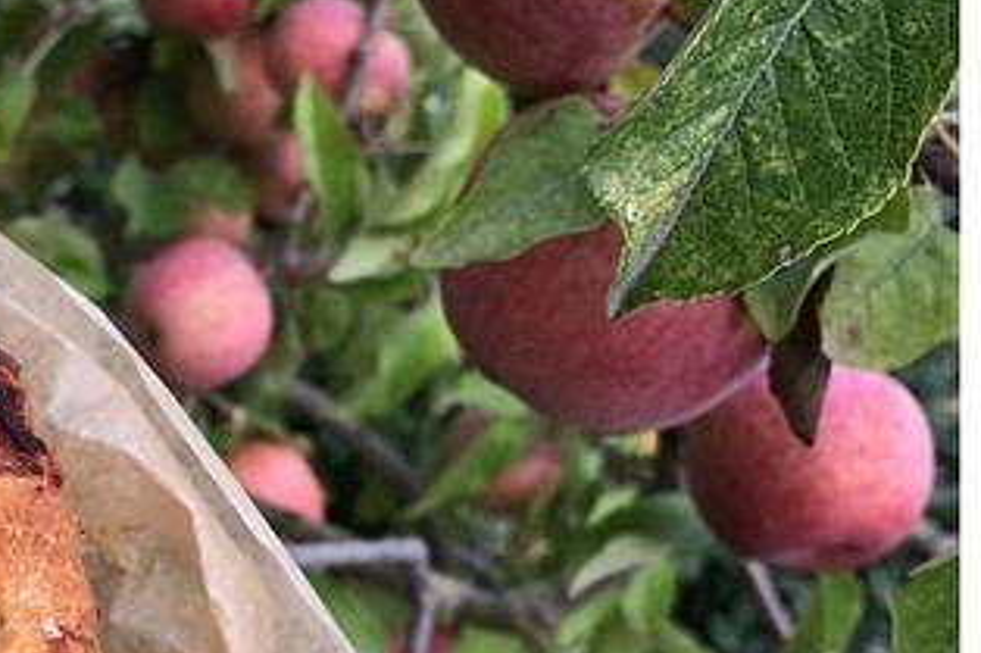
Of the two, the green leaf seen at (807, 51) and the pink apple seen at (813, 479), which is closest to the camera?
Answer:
The green leaf.
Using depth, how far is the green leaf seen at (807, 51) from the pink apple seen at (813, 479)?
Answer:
28.2 centimetres.
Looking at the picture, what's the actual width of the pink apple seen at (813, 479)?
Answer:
5.5 centimetres.
